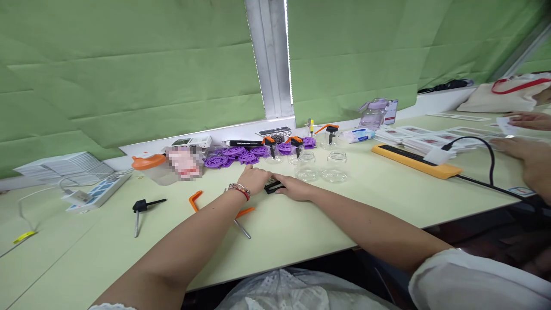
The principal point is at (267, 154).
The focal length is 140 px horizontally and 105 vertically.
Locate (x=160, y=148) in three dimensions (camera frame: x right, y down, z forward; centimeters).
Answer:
(-44.1, -3.4, 56.6)

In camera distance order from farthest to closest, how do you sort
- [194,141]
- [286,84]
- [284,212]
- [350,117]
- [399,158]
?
[350,117]
[286,84]
[194,141]
[399,158]
[284,212]

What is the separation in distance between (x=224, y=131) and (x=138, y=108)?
317 millimetres

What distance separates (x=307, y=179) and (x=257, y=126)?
0.42 m

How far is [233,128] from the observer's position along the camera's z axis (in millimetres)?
676

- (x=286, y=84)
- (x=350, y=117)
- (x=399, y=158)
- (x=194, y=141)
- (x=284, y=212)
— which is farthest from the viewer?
(x=350, y=117)

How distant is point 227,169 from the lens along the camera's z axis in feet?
1.84

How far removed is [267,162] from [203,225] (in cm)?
36.7

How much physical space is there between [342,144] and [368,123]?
218 millimetres

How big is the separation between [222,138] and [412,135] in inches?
31.13

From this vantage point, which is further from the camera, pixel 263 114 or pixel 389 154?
pixel 263 114

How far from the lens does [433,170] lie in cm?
38.3

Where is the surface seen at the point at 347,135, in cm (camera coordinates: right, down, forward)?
(36.3, -11.6, 62.3)

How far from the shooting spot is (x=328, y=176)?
42.8 centimetres

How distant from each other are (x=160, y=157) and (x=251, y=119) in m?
0.42

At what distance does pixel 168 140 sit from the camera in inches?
23.55

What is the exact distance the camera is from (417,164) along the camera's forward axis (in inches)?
16.11

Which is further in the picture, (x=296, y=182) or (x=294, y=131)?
(x=294, y=131)

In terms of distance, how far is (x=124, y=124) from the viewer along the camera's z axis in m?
0.52

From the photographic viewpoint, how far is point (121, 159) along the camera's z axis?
2.121ft

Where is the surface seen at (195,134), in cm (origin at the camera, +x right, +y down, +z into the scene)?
(-33.4, -12.6, 64.0)

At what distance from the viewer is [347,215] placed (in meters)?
0.25
